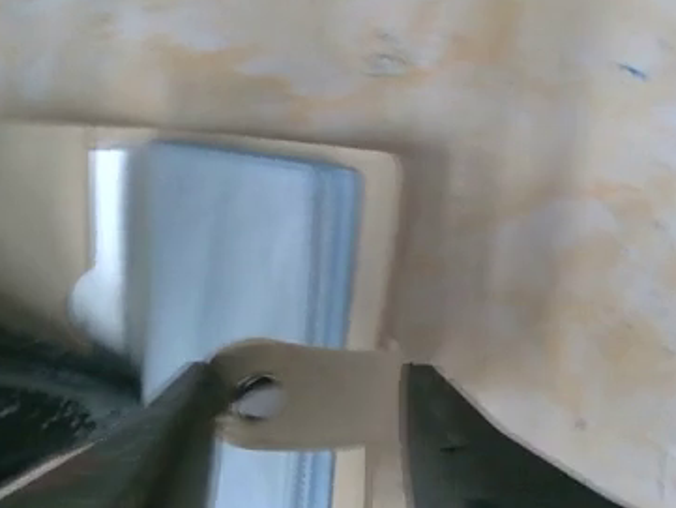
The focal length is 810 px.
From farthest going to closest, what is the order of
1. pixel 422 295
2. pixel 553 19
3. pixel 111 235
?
pixel 111 235 > pixel 422 295 > pixel 553 19

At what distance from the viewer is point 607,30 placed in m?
0.18

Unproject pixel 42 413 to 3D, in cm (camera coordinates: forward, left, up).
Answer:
(21.4, 7.9, -4.2)

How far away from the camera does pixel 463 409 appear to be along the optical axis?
0.12 metres

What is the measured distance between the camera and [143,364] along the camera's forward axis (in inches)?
8.93

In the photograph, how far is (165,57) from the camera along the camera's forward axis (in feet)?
0.73

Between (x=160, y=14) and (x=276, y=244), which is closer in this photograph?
(x=276, y=244)

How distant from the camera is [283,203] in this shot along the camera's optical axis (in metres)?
0.19

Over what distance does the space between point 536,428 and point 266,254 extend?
0.263 feet

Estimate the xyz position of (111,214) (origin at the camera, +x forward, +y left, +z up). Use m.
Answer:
(0.228, 0.064, 0.011)

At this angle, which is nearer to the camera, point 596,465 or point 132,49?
point 596,465

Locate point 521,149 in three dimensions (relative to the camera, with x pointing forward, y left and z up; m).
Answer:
(0.194, -0.044, 0.025)

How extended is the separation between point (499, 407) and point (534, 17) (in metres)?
0.10

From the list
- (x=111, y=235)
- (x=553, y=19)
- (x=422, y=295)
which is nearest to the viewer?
(x=553, y=19)

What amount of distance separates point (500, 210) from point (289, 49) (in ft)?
0.23

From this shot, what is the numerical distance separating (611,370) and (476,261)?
4.1cm

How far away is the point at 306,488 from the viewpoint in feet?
0.68

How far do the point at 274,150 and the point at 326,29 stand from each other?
34mm

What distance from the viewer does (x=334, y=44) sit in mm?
206

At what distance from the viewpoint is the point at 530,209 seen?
0.20 metres

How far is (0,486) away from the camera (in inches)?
8.46

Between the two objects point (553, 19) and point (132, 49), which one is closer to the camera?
point (553, 19)

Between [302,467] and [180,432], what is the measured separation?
9.4 centimetres
